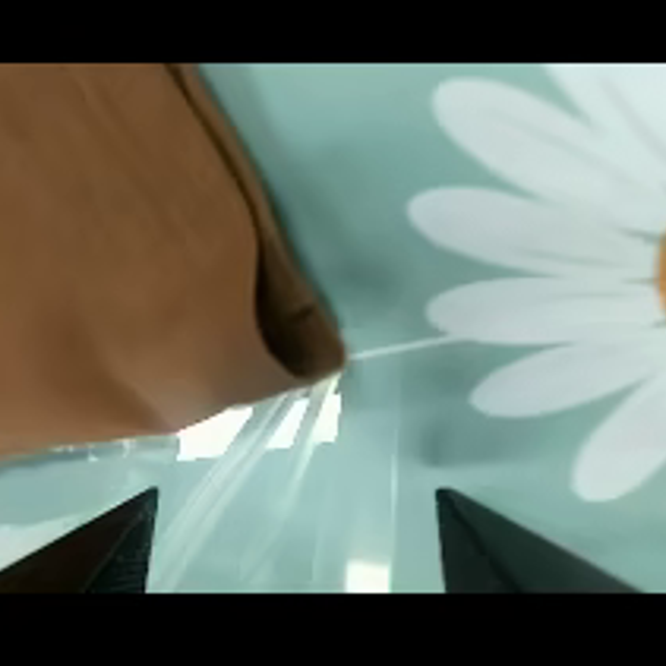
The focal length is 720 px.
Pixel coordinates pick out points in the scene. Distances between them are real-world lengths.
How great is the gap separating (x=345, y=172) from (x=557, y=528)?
0.350 feet

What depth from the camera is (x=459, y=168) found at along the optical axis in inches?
5.51

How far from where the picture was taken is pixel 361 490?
20.6cm

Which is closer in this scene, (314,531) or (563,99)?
(563,99)

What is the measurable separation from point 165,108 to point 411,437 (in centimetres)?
9.8

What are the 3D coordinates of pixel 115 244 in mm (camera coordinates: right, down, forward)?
(-54, -22, 179)

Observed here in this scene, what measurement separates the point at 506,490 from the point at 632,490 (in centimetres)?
2.9

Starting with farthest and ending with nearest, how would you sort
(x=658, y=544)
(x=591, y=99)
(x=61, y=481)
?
(x=61, y=481) > (x=658, y=544) > (x=591, y=99)

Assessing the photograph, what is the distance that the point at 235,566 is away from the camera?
0.828 ft

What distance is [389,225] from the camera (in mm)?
152

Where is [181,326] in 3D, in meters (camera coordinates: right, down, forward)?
(-0.039, -0.002, 0.184)

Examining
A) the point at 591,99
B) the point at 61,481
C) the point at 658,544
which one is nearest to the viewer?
the point at 591,99

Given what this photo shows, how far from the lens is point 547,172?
0.14m

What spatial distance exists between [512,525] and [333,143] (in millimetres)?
94

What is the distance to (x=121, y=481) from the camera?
0.812 ft

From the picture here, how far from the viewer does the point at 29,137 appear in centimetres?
16.9

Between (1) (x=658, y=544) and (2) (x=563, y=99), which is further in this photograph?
(1) (x=658, y=544)

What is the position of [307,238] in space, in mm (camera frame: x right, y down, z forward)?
(-6, -21, 162)

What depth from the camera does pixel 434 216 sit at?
0.485ft

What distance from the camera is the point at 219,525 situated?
0.24m

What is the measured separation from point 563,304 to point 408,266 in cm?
3.2

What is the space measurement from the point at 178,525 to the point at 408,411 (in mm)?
112

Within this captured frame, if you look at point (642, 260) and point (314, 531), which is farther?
point (314, 531)
